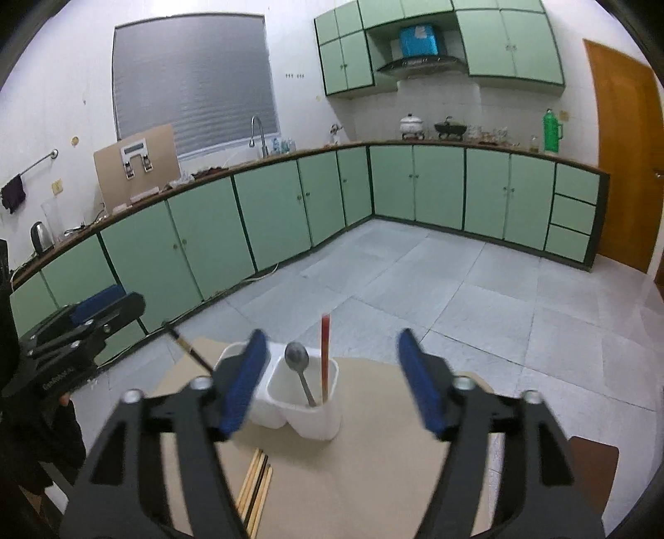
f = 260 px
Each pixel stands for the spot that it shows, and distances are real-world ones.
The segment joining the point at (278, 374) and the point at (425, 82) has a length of 2.74 meters.
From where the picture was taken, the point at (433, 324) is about 1.15 meters away.
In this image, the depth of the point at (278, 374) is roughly 0.27 meters.
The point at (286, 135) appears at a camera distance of 2.14 meters.
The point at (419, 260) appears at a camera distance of 1.70 meters.
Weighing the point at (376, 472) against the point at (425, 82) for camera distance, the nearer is the point at (376, 472).
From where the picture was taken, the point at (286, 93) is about 1.98 meters away.
